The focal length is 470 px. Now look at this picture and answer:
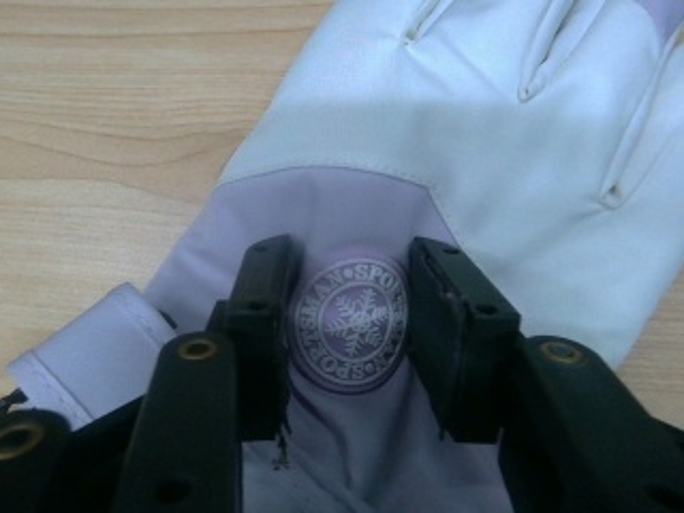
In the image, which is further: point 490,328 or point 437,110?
point 437,110

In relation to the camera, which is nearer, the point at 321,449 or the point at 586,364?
the point at 586,364

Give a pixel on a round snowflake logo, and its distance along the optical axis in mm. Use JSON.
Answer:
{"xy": [351, 325], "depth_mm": 99}

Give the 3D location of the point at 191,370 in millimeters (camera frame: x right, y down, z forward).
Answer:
(-21, 16, 63)

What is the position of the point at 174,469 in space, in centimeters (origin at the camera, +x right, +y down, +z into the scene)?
(-1.8, 2.2, 4.7)

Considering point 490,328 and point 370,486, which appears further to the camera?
point 370,486

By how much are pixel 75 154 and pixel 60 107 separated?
2.2 cm

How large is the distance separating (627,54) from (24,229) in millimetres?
188

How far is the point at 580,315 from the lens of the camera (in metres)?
0.110

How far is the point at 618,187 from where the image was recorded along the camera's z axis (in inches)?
5.08

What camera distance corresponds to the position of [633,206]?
0.407 ft

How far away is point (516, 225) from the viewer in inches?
5.04

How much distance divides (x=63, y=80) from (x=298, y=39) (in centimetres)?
8.5

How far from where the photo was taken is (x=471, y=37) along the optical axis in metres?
0.142

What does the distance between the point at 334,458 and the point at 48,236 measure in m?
0.108

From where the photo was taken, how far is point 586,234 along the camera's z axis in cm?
12.4

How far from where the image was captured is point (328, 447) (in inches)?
3.77

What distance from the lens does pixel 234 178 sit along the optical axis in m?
0.112
